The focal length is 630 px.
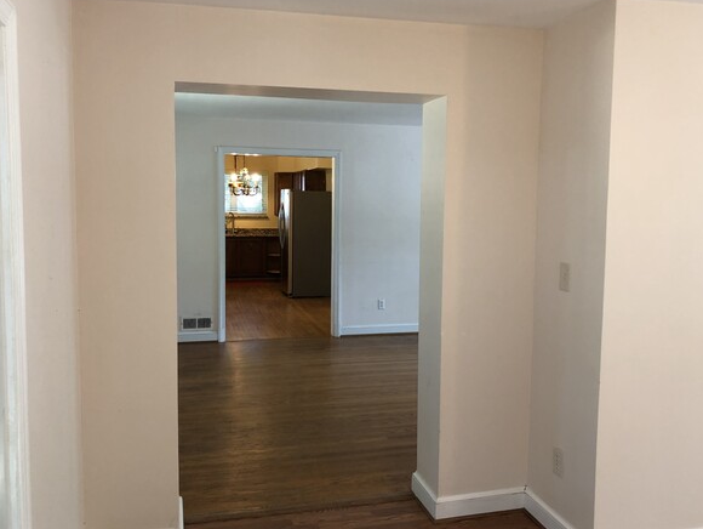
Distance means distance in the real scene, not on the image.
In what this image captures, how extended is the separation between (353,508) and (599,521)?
3.79ft

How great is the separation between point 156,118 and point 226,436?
2281 mm

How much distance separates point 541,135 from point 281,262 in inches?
321

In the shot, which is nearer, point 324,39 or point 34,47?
point 34,47

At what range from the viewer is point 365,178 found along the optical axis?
7.08 metres

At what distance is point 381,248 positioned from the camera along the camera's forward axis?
23.6ft

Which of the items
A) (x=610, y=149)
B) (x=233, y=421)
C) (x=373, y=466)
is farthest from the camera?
(x=233, y=421)

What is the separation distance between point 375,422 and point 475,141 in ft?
7.37

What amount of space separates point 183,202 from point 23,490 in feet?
17.3

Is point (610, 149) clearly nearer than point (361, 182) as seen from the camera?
Yes

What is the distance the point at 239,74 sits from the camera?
258 centimetres

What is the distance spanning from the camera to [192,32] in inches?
99.6

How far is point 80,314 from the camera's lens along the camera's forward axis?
2.50 meters

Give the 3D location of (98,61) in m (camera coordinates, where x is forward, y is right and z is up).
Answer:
(2.43, -0.99, 0.79)

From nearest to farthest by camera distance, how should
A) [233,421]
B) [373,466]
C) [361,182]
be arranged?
[373,466]
[233,421]
[361,182]

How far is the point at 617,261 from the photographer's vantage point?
252cm

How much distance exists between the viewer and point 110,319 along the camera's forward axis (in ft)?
8.34

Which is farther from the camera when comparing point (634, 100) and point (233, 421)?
point (233, 421)

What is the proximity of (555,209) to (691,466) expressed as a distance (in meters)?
1.25

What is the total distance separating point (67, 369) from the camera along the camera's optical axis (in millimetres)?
2249

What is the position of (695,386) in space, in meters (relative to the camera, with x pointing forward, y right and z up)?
(2.67, 1.46, -0.52)

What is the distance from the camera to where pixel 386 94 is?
279cm

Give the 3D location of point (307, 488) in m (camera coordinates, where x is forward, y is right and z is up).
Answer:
(3.31, -0.23, -1.18)
